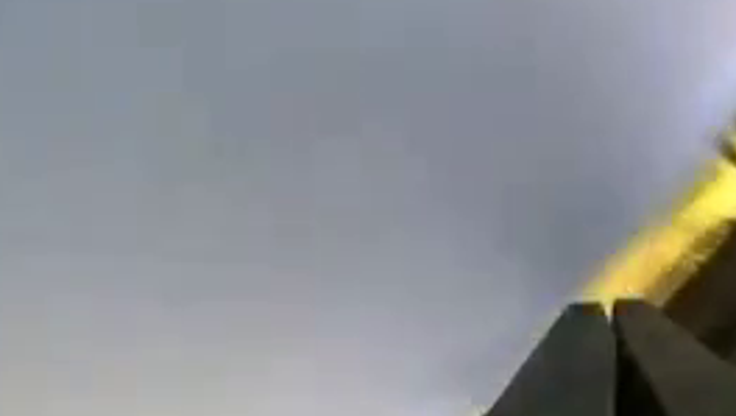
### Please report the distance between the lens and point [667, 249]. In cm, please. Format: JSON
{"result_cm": 13.4}

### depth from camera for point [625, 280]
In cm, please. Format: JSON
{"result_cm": 13.8}

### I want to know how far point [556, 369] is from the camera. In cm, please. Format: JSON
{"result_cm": 8.0}

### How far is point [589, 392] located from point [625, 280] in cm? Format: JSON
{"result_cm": 6.7}

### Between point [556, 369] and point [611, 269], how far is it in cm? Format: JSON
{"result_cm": 6.0}

